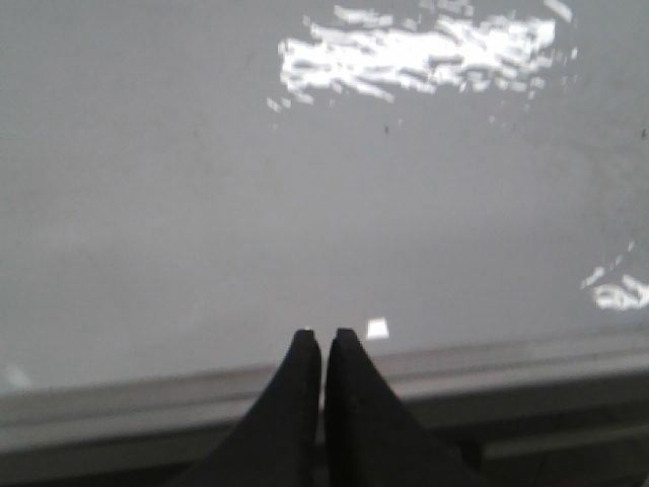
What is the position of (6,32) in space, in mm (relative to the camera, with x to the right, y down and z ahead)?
(-120, -71, 189)

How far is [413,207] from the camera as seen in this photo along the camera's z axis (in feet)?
0.65

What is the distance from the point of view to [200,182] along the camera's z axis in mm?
190

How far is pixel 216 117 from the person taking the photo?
19.5cm

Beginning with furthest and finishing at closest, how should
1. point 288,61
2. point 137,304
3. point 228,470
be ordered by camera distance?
point 288,61 → point 137,304 → point 228,470

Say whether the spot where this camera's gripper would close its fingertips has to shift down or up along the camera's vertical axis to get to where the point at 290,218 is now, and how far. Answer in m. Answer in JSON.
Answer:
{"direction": "up", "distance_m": 0.035}

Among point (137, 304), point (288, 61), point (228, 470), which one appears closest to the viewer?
point (228, 470)

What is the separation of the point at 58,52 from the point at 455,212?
6.49 inches

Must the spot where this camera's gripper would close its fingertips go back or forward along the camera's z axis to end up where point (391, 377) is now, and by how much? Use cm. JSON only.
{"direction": "forward", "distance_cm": 7.0}

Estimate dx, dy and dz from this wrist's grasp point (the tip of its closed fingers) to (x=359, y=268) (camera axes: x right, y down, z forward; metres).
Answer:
(0.014, -0.016, 0.075)

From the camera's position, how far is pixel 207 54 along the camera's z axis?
19.8 cm

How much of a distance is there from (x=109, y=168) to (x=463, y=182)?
0.14 m

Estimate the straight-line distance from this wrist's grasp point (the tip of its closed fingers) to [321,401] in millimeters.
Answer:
14

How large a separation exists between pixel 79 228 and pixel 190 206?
39mm

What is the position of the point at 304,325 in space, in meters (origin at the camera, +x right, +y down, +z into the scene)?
(-0.008, 0.038, 0.186)

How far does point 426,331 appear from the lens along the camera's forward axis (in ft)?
0.63

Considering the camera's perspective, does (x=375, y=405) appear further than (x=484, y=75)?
No

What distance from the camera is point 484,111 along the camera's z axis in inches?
8.28

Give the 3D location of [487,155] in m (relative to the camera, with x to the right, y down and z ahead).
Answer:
(0.067, -0.028, 0.207)

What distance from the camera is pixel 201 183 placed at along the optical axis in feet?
0.62

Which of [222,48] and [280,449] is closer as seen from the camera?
[280,449]

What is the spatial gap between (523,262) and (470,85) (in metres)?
0.08

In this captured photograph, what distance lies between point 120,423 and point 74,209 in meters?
0.08

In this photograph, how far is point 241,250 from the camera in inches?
7.37

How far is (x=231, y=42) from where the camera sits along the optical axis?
0.20 meters

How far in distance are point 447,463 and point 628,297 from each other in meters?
0.17

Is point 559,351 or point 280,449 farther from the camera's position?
point 559,351
